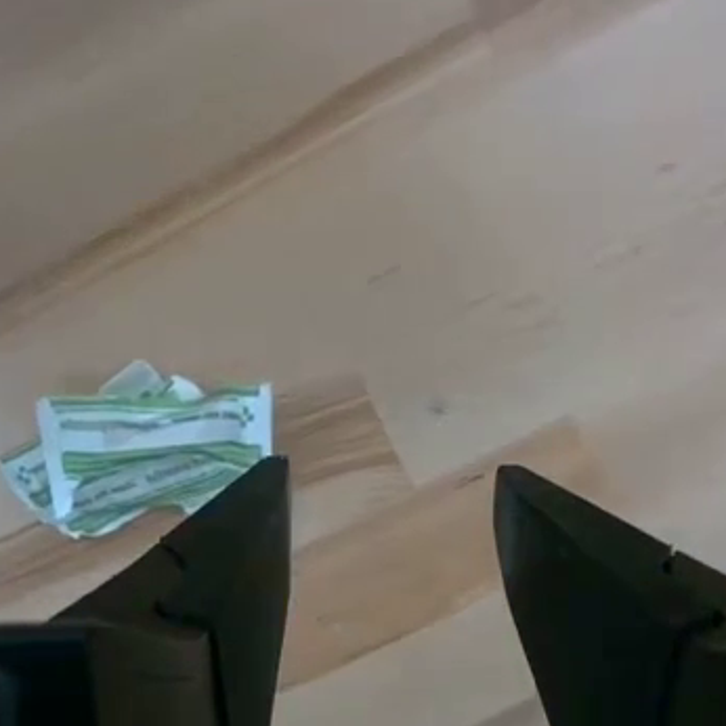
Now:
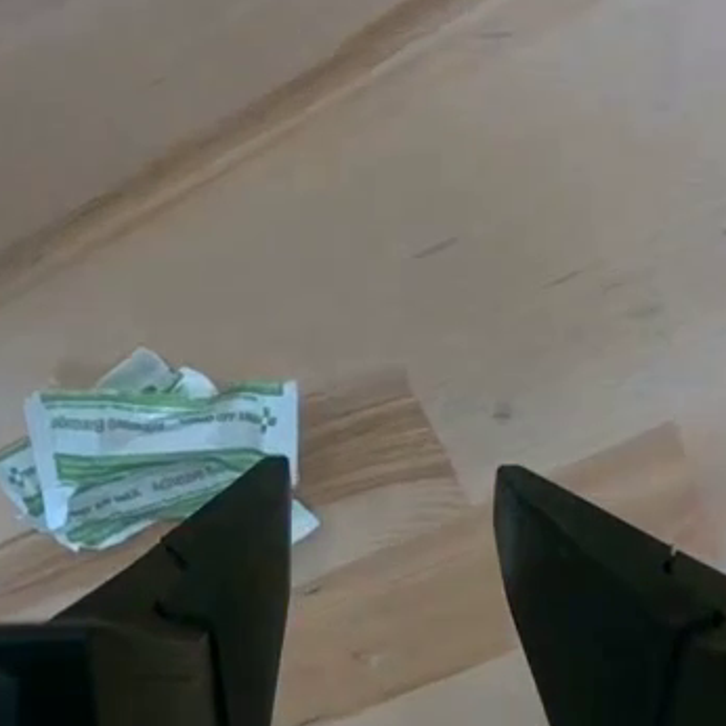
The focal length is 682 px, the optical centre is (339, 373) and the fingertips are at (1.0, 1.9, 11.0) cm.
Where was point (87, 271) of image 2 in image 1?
[93, 296]
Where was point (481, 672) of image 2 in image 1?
[430, 632]
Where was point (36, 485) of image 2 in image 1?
[44, 480]
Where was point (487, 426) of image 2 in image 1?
[427, 421]
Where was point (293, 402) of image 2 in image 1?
[268, 402]
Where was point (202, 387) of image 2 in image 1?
[190, 391]
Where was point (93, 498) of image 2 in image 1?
[93, 490]
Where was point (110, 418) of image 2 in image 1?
[111, 419]
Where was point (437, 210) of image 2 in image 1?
[383, 245]
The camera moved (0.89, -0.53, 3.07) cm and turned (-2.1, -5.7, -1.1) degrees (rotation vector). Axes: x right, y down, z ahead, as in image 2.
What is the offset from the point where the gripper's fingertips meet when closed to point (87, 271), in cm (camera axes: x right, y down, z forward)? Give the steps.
Match in image 1: (93, 296)
Lens distortion: small
With the camera's turn undone = (93, 296) rotated by (2.1, 5.7, 1.1) degrees = (168, 269)
Shift in x = 168 - 87 = 81 px
Pixels from centre = 168 - 339 = -171 px
Depth = (focal length * move right - pixels from centre * move ahead) / shift = (682 * 0.89 - (-171) * 3.07) / 81 = (606.98 - (-524.97)) / 81 = 1131.95 / 81 = 14.0 cm
Right of the camera = (x - centre x) * depth / focal length = (87 - 339) * 14.0 / 682 = -5.2 cm
Down from the camera = (y - centre y) * depth / focal length = (271 - 373) * 14.0 / 682 = -2.1 cm
From the fingertips = (right, down, depth) - fingertips = (-5.2, -2.1, 14.0) - (1.0, 1.9, 11.0) = (-6.2, -4.0, 3.0) cm
Between the fingers? no
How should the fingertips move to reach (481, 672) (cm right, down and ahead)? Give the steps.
Match in image 1: (430, 632)
Lens distortion: small
With the camera's turn undone = (430, 632) rotated by (2.1, 5.7, 1.1) degrees = (494, 610)
Shift in y = 610 - 672 = -62 px
Pixels from centre = 610 - 373 = 237 px
Depth = (focal length * move down - pixels from centre * move ahead) / shift = (682 * (-0.53) - 237 * 3.07) / (-62) = (-361.46 - 727.59) / (-62) = -1089.05 / (-62) = 17.6 cm
Right of the camera = (x - centre x) * depth / focal length = (481 - 339) * 17.6 / 682 = 3.7 cm
Down from the camera = (y - centre y) * depth / focal length = (672 - 373) * 17.6 / 682 = 7.7 cm
From the fingertips = (right, down, depth) - fingertips = (3.7, 7.7, 17.6) - (1.0, 1.9, 11.0) = (2.7, 5.8, 6.6) cm
Between the fingers? no
